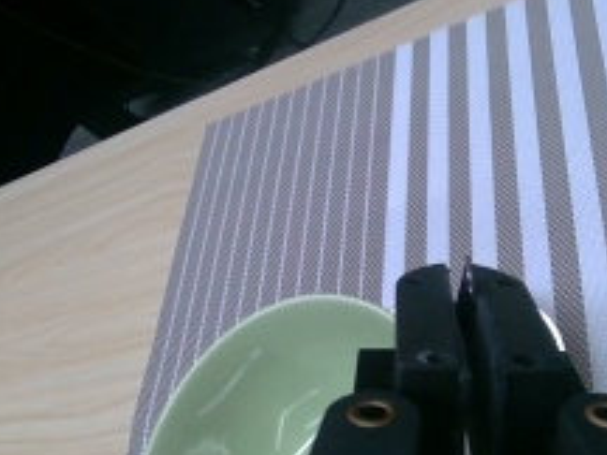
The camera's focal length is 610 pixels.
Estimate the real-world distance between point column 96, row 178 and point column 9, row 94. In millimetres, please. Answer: Around 1301 millimetres, point to point.
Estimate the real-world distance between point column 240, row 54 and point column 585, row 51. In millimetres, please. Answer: Around 1635 millimetres, point to point.
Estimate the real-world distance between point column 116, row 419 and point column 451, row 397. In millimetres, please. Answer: Around 310 millimetres, point to point.
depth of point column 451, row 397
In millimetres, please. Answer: Close to 75 millimetres.
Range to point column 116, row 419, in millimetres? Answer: 347 millimetres from the camera.
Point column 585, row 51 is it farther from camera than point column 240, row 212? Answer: No.
